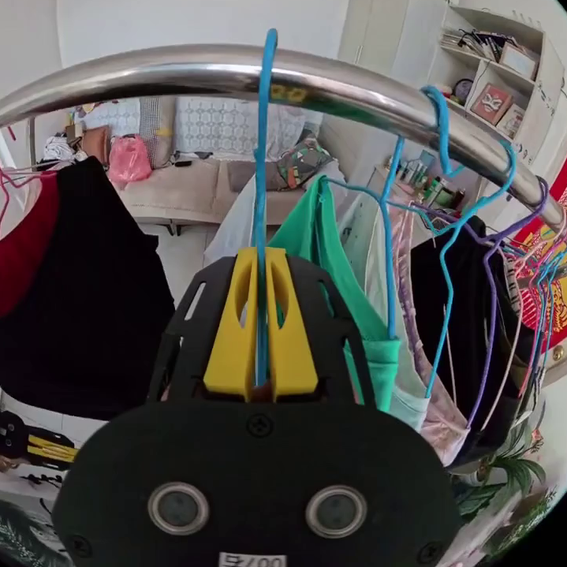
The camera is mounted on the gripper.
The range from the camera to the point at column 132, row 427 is four centimetres.
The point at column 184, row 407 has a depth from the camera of five centimetres.
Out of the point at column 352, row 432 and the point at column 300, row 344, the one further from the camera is the point at column 300, row 344.
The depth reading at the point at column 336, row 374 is seven centimetres.
